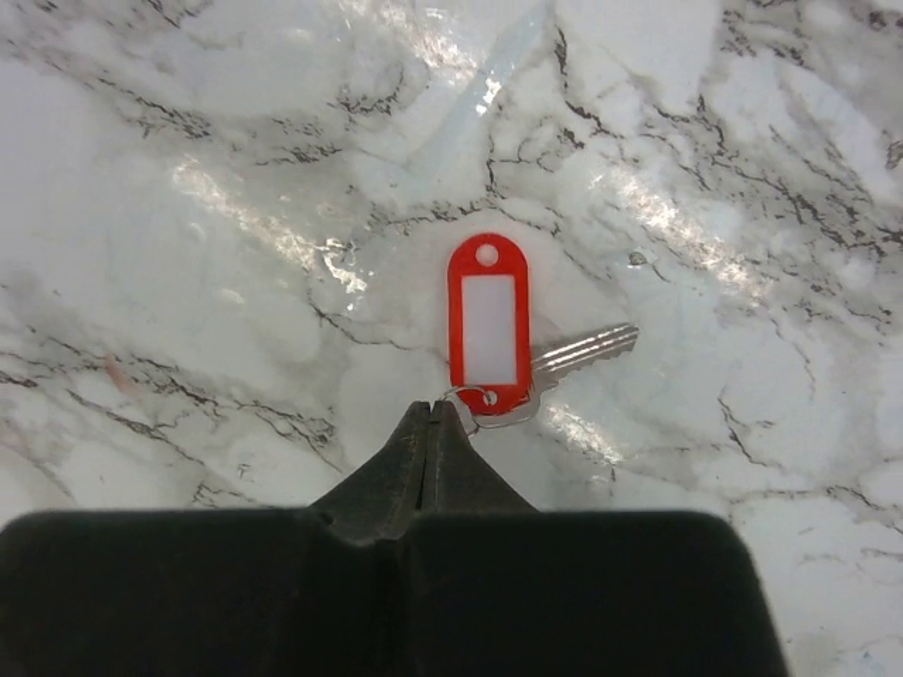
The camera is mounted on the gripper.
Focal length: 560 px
Estimate how far the red tag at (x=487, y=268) sits to the left or right of the gripper tips.
Answer: 1.5 cm to the right.
find the forward offset of the red tag from the fingertips along the tool axis
Answer: 3.2 cm.
